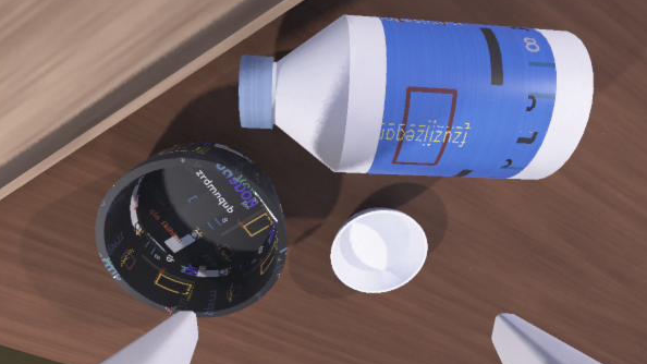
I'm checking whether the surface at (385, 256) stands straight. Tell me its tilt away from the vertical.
90 deg
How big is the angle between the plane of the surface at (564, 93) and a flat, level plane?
21 deg
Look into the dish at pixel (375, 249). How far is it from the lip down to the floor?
14 millimeters
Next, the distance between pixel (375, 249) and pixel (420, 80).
125 millimeters
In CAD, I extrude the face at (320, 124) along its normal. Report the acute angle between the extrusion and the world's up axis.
39 deg
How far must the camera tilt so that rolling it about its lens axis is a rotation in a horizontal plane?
23 deg
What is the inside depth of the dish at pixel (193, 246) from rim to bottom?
37 millimeters
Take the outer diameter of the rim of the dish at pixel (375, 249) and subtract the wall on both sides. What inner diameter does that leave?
54 millimeters
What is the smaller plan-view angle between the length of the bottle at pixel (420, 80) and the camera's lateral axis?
4 deg
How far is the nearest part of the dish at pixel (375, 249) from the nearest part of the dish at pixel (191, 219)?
29 millimeters
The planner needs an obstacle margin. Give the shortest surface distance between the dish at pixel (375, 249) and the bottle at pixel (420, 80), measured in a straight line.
32 millimeters
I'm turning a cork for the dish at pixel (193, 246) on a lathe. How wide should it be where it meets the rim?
84 millimeters
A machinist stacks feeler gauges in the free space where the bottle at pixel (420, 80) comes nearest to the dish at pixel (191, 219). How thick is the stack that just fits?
19 millimeters
